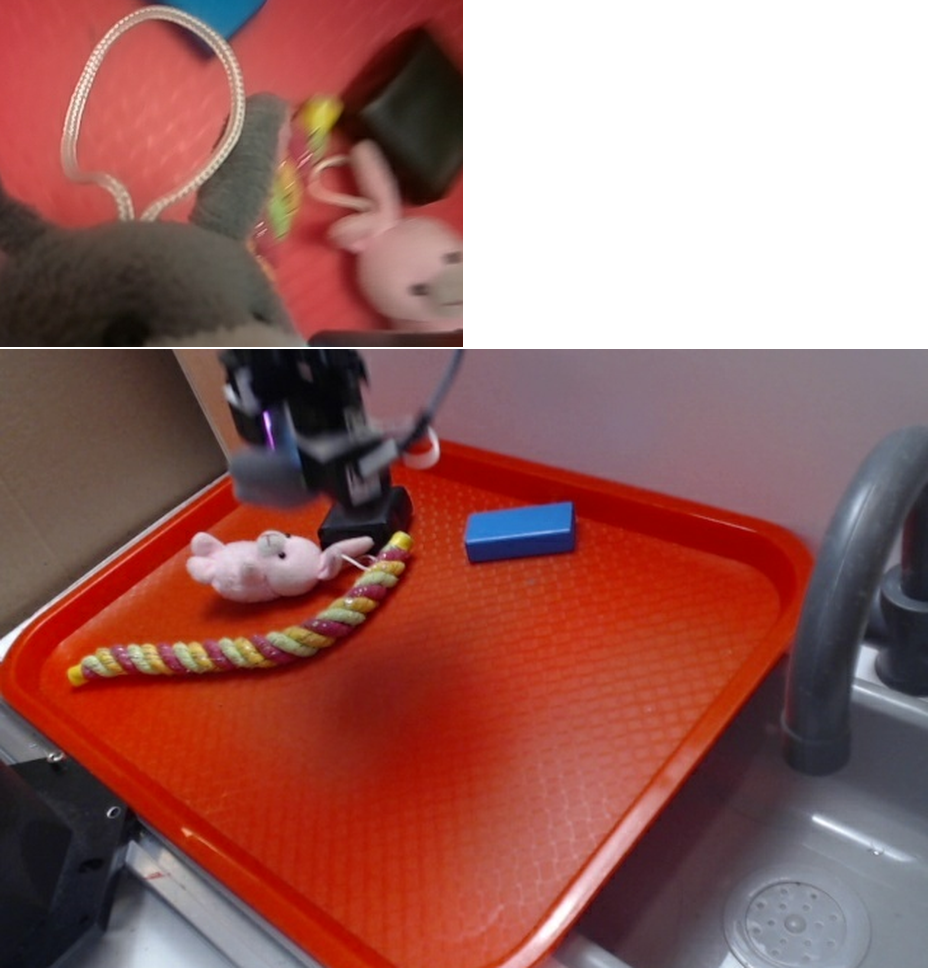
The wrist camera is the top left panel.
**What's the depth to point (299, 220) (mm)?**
Maybe 167 mm.

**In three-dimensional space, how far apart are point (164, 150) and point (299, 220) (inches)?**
Around 2.3 in.

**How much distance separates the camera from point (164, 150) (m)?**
0.154 m from the camera.

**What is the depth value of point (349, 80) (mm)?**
Point (349, 80) sits about 172 mm away.

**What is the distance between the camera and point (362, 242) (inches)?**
Looks like 6.2 in.

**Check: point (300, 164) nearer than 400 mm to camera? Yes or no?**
Yes.

